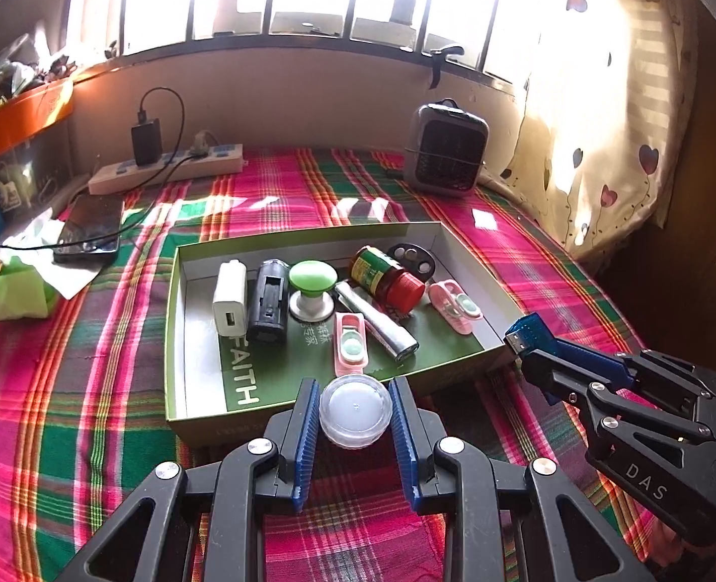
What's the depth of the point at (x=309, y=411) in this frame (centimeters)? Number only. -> 9.4
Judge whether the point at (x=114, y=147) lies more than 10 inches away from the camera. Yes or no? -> yes
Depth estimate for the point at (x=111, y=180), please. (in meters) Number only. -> 0.330
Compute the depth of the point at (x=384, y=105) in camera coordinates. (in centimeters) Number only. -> 51.2
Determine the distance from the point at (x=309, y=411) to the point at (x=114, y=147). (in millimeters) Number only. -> 634
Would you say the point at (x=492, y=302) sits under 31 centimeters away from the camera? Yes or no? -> yes
